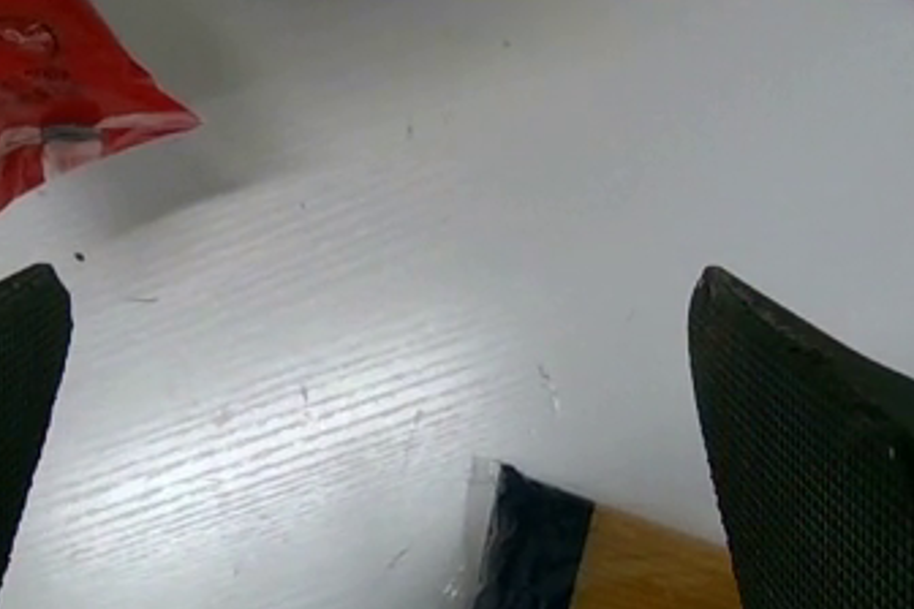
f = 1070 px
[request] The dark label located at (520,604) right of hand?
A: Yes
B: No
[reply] A
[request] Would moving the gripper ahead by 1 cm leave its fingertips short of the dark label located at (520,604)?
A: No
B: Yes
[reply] B
